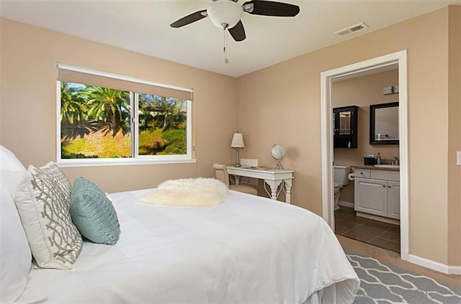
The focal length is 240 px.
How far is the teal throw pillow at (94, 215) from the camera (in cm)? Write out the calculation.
Endpoints: (81, 177), (103, 244)
Real size ≈ 32.5 cm
Size in pixels = sqrt((103 - 81)^2 + (244 - 177)^2) = 71 px
Depth = focal length * real size / size in pixels = 240 * 32.5 / 71 = 109.9 cm
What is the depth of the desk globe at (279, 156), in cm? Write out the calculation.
Endpoints: (278, 144), (276, 169)
Real size ≈ 35.4 cm
Size in pixels = sqrt((278 - 276)^2 + (169 - 144)^2) = 25 px
Depth = focal length * real size / size in pixels = 240 * 35.4 / 25 = 339.8 cm
